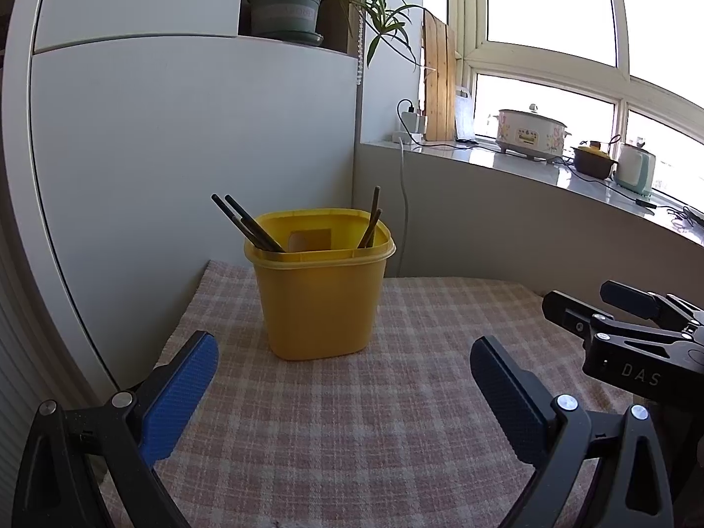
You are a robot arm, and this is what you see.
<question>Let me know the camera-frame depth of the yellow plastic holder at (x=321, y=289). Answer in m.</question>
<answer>About 0.278 metres.</answer>
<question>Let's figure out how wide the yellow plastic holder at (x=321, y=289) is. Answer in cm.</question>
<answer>About 12.0 centimetres.</answer>
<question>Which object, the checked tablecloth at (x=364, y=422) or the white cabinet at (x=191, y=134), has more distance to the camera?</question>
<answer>The white cabinet.</answer>
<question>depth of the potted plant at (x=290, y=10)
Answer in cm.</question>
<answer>About 42.4 centimetres.</answer>
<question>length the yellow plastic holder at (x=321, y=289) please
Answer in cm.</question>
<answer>About 17.2 centimetres.</answer>
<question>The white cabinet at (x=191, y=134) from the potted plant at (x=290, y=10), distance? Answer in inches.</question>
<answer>About 11.8 inches.</answer>
